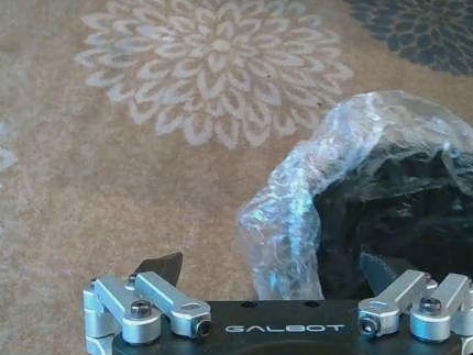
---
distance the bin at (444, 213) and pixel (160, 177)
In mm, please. about 348 millimetres
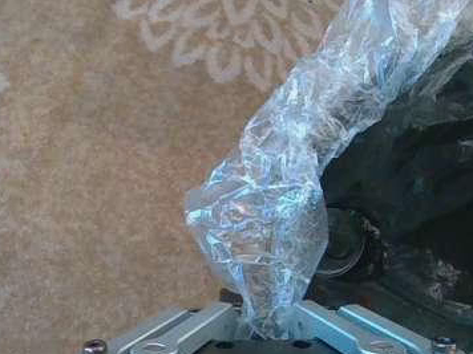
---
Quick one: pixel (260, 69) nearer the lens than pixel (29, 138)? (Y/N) N
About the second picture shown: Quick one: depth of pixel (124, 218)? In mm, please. about 494 millimetres
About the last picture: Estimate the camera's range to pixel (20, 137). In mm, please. about 505 millimetres
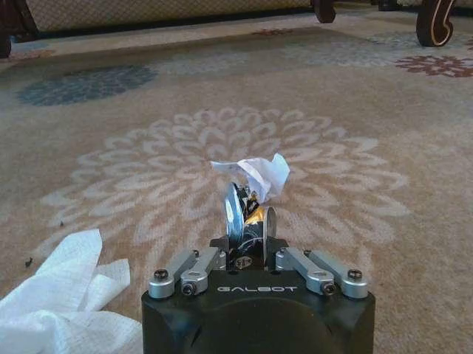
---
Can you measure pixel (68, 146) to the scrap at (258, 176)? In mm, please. about 355 millimetres
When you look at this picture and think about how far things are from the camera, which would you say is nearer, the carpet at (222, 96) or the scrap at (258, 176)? the scrap
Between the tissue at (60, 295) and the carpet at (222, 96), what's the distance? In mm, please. about 507 millimetres
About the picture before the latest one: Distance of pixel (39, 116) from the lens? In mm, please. about 520 millimetres
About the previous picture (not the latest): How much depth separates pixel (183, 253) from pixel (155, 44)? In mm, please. about 99 millimetres
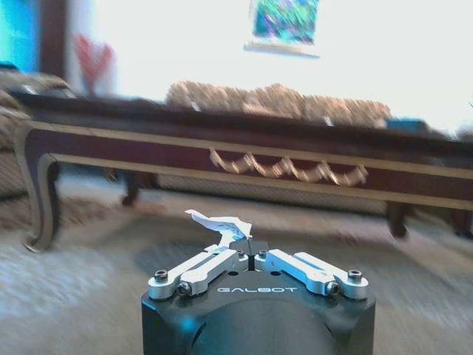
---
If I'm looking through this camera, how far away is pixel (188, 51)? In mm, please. about 2905 millimetres
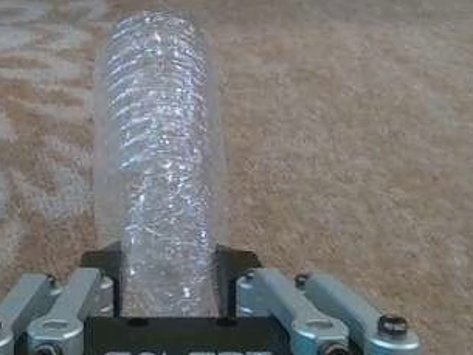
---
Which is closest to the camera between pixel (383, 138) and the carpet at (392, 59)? pixel (383, 138)
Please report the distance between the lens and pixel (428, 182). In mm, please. about 378 millimetres
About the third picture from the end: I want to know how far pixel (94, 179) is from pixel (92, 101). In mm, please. about 362 millimetres
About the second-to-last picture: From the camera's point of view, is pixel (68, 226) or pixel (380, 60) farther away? pixel (380, 60)
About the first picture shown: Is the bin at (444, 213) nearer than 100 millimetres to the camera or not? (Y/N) N
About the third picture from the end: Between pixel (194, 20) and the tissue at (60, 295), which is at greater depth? pixel (194, 20)
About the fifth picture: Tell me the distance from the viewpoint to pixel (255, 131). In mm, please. about 374 millimetres
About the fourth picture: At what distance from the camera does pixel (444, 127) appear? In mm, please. about 2722 millimetres
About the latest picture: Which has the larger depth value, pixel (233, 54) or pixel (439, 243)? pixel (233, 54)
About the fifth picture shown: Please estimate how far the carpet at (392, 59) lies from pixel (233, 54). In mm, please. about 139 millimetres
